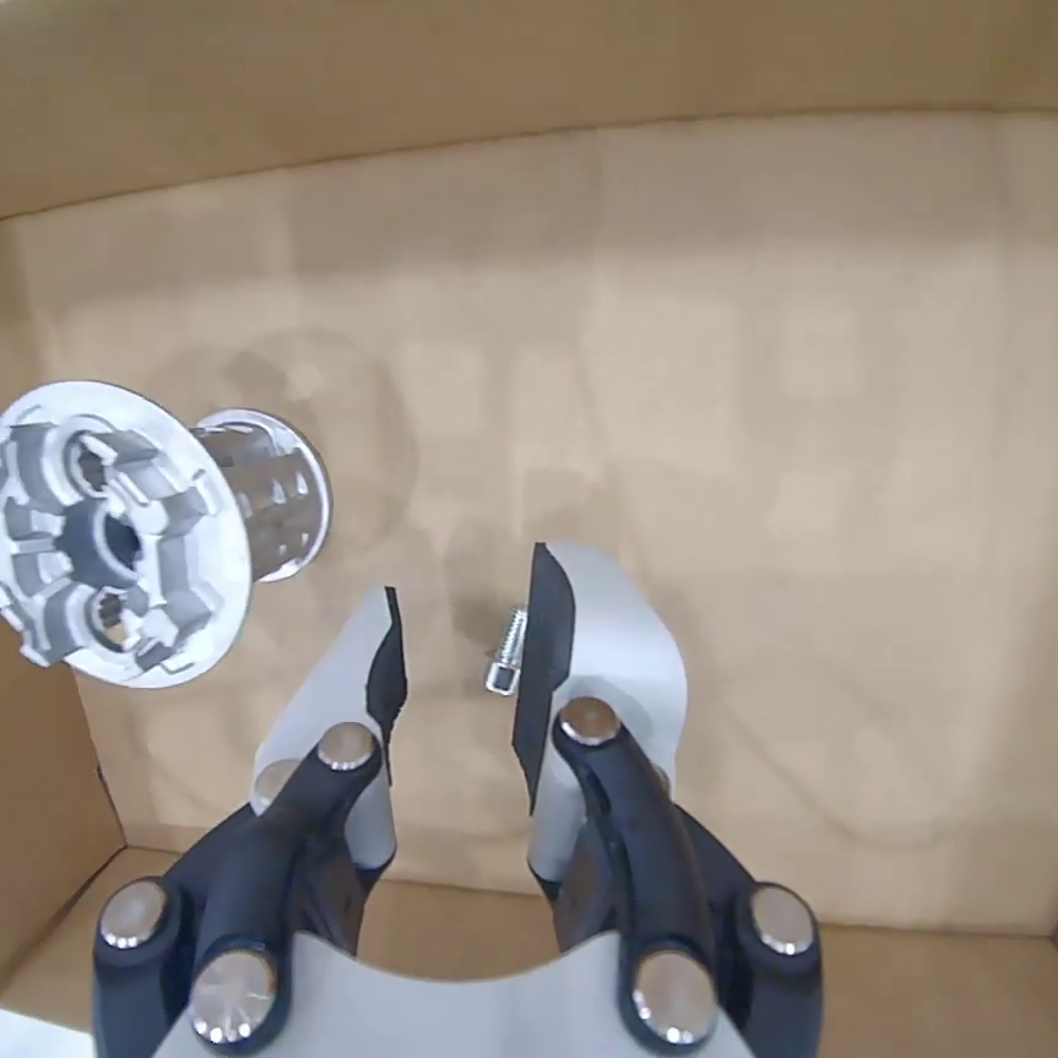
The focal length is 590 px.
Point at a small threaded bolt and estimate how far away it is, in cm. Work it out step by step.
Pixel: (503, 674)
Opposite edges: (498, 692), (519, 608)
Span in the image = √((519 − 498)² + (692 − 608)²) = 87 px
True span ≈ 2.4 cm
Distance = focal length × true span ÷ span in the image = 590 × 2.4 ÷ 87 = 16.3 cm
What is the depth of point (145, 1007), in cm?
6.1
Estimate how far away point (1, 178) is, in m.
0.119
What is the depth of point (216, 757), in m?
0.197
